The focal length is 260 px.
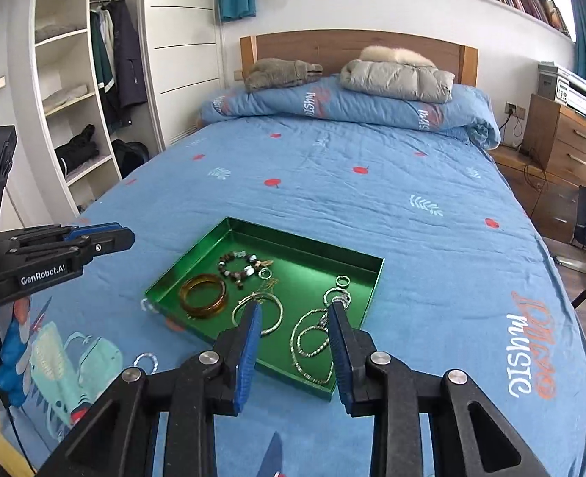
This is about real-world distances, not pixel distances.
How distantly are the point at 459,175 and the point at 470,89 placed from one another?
0.821 metres

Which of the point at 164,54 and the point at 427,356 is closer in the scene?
the point at 427,356

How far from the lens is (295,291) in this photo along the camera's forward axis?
381mm

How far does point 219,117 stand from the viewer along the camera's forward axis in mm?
1291

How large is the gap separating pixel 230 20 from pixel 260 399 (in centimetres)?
210.3

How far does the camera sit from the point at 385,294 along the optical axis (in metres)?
0.368

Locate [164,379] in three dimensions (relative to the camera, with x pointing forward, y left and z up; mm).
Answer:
(70, 43, -47)

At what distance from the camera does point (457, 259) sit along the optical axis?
41.5 centimetres

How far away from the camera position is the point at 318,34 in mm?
1285

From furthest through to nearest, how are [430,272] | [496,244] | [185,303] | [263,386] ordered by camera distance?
[496,244] > [430,272] > [185,303] > [263,386]

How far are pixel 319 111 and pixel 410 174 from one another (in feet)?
2.119

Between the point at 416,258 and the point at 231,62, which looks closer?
the point at 416,258

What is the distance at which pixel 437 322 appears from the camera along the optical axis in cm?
31.9

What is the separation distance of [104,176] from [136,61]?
70.0 cm

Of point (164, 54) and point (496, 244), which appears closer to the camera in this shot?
point (496, 244)

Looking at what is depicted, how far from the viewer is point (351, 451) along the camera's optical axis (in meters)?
0.202

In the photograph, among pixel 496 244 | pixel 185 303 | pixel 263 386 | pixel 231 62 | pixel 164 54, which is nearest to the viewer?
pixel 263 386

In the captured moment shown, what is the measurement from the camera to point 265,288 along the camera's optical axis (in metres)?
0.389

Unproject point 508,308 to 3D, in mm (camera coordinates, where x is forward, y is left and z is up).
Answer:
(312, -358, -116)

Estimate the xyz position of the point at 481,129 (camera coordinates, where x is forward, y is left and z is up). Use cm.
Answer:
(92.2, -89.3, 51.9)

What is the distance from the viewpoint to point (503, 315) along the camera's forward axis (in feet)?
0.999

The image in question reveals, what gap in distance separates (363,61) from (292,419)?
1.407 meters

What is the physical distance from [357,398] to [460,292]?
1.266 feet
